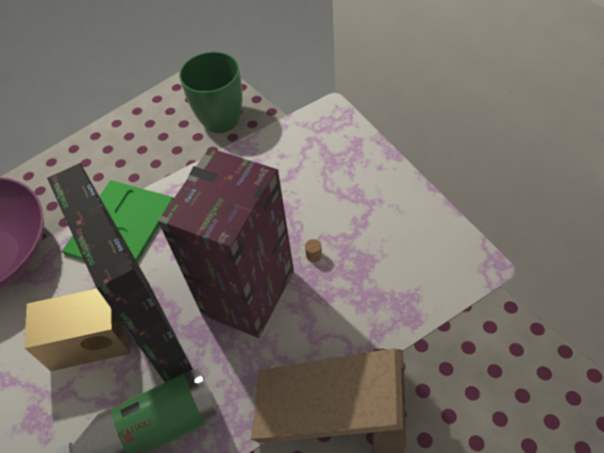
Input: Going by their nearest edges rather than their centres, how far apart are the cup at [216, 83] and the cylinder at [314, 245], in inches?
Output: 9 inches
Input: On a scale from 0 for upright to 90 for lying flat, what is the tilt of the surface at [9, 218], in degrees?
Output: 55°
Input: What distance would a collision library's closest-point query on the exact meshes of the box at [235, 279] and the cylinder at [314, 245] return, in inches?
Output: 1 inch
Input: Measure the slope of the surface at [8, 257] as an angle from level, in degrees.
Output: 0°
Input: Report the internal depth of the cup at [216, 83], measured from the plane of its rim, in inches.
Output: 3 inches
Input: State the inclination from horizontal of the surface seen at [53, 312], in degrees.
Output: 0°
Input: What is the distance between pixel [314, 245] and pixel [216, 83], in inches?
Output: 12 inches
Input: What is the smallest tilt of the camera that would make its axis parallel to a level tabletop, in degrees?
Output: 55°
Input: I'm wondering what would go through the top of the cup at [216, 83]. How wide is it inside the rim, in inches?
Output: 3 inches
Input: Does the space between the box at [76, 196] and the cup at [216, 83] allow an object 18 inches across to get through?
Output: no
